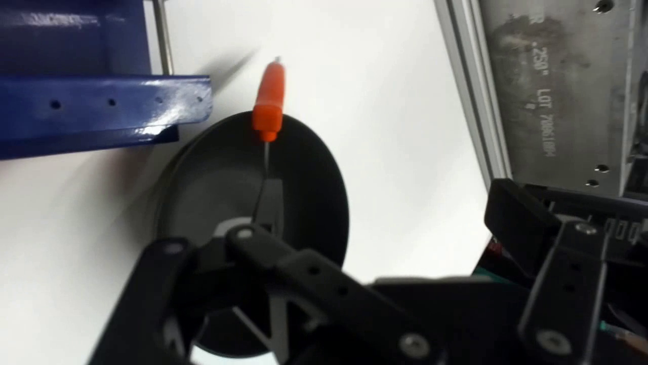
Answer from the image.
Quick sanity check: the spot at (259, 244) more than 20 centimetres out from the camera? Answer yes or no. no
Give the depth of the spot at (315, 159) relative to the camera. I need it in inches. Roughly 12 inches.
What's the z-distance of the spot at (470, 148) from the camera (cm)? Around 61 centimetres.
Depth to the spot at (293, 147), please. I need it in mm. The camera is 299 millimetres from the spot at (293, 147).
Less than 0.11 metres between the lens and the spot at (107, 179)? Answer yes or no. no
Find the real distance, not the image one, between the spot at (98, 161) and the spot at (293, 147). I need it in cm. I'd say 14 centimetres.
